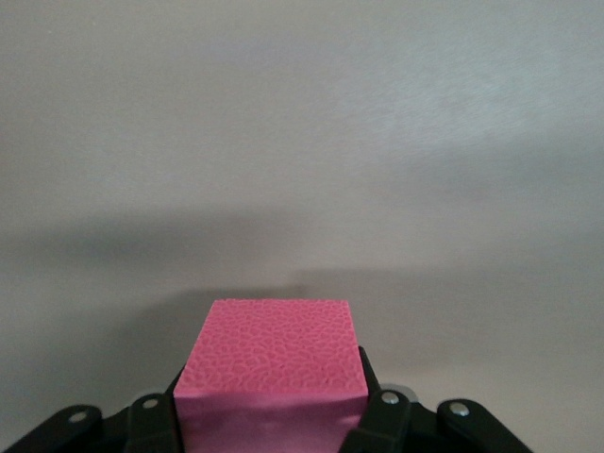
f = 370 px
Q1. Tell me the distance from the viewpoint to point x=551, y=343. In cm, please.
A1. 23.4 centimetres.

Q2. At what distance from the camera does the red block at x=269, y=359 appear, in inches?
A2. 5.0 inches.

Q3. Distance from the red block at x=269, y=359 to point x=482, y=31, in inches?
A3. 8.2 inches.

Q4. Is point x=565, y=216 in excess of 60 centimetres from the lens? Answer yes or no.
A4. No.

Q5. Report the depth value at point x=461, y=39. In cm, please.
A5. 20.6 centimetres.

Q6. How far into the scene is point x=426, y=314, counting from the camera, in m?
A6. 0.231 metres.

